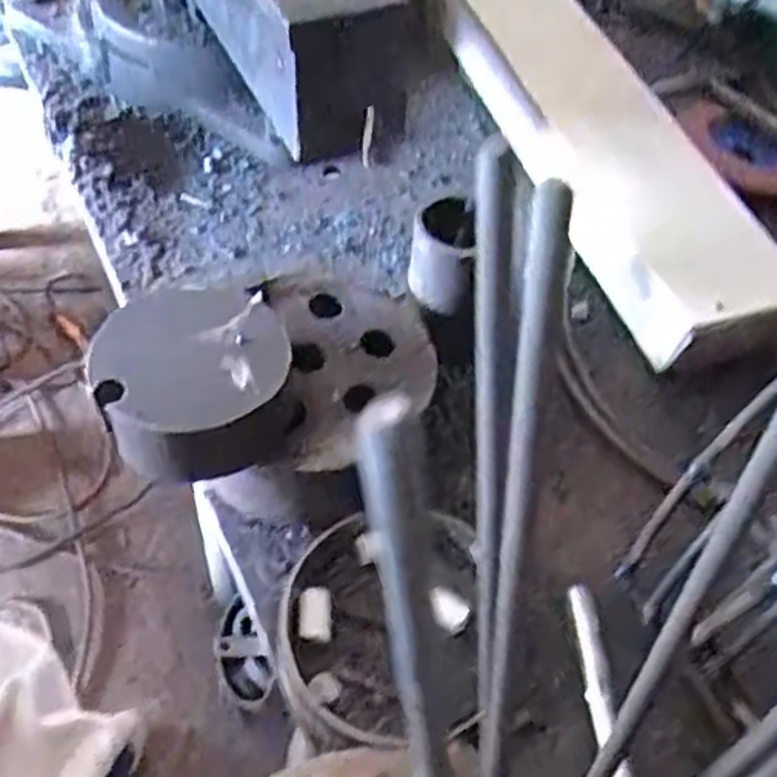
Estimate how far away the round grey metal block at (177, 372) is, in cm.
33.6
